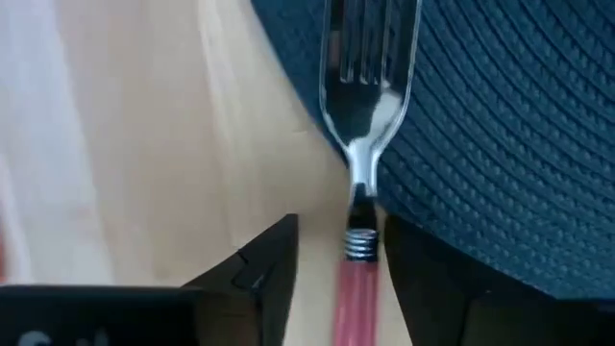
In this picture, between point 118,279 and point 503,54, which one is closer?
point 503,54

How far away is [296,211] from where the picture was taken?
11.2 cm

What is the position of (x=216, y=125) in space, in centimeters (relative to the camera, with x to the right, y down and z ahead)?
(-3.2, -1.8, 10.8)

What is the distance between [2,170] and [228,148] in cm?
8.6

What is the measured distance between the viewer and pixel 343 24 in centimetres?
9.5

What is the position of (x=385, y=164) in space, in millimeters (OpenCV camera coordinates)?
(26, -4, 106)

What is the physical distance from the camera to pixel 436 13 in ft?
0.32

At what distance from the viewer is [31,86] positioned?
10.8 centimetres

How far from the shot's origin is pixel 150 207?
11.5 cm

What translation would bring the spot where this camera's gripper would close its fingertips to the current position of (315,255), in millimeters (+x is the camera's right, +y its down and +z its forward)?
(-8, 10, 5)

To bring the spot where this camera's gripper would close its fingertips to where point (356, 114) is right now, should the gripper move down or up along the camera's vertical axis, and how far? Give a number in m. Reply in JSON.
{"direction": "up", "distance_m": 0.038}

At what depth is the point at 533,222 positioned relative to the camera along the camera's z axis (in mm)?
107

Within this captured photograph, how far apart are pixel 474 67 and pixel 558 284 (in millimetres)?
84

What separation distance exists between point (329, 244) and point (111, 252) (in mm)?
84

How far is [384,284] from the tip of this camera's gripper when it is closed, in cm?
2.9

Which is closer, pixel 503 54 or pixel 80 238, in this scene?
pixel 503 54

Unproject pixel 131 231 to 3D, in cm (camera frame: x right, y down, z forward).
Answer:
(-6.8, 2.1, 11.7)

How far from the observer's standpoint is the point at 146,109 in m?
0.11

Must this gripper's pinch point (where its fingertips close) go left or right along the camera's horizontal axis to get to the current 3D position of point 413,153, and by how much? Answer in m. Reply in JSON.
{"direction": "right", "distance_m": 0.025}

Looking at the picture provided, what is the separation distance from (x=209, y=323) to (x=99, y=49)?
0.355ft

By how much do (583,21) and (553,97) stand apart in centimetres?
2.3

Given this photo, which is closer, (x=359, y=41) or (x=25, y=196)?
(x=359, y=41)

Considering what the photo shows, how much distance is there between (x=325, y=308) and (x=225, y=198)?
5.7cm

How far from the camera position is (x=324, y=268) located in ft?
0.38

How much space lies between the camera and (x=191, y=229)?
0.378ft
